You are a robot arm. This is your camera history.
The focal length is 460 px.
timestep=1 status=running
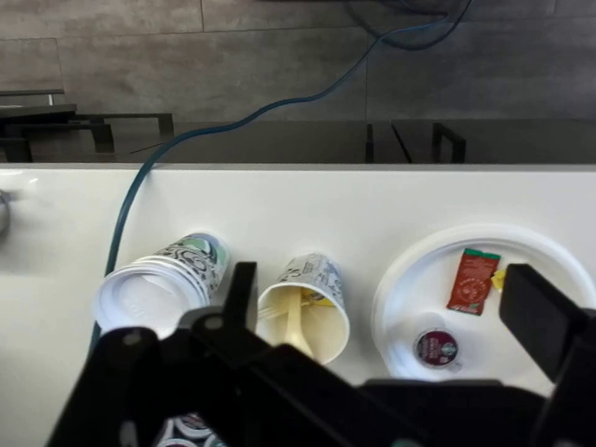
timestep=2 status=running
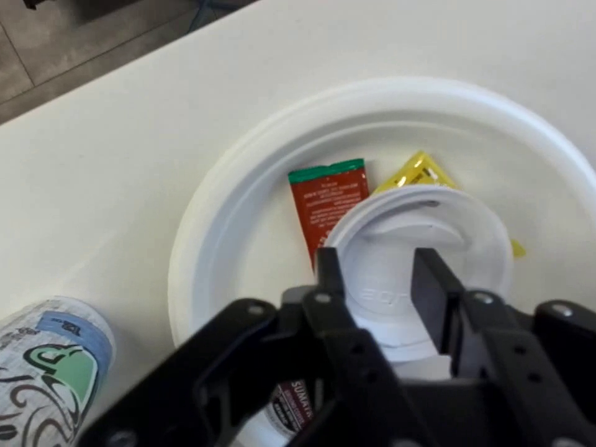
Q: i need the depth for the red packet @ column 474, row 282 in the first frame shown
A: 47.5 cm
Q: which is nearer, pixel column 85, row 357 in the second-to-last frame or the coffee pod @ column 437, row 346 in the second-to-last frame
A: the coffee pod @ column 437, row 346 in the second-to-last frame
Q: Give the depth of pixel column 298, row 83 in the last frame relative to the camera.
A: 22.0 cm
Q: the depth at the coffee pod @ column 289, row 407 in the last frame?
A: 20.9 cm
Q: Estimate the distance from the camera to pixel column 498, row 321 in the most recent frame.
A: 11.6 cm
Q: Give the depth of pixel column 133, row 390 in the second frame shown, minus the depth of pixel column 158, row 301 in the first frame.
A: -30.8 cm
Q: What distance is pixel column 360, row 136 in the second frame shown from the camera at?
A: 21.7 cm
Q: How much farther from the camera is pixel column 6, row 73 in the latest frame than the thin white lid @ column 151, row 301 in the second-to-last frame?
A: 69.3 cm
